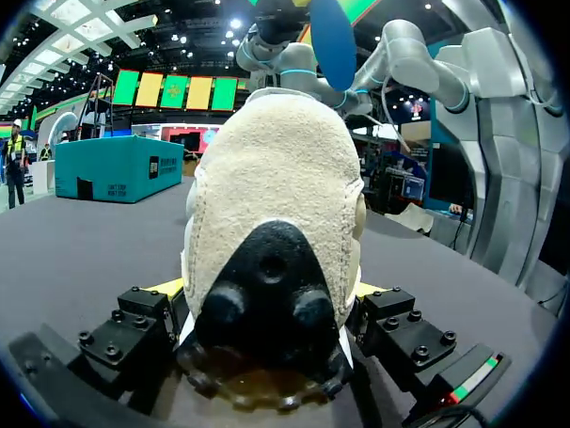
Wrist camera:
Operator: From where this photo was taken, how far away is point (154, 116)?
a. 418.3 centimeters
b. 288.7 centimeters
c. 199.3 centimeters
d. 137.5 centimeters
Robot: a
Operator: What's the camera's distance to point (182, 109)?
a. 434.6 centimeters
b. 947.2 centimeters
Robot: a
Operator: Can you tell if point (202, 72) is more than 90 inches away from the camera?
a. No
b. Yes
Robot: b
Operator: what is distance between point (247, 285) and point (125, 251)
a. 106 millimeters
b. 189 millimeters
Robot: b
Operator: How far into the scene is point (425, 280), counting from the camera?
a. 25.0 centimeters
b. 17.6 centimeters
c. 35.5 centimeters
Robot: b
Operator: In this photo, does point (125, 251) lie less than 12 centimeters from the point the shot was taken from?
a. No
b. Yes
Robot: a
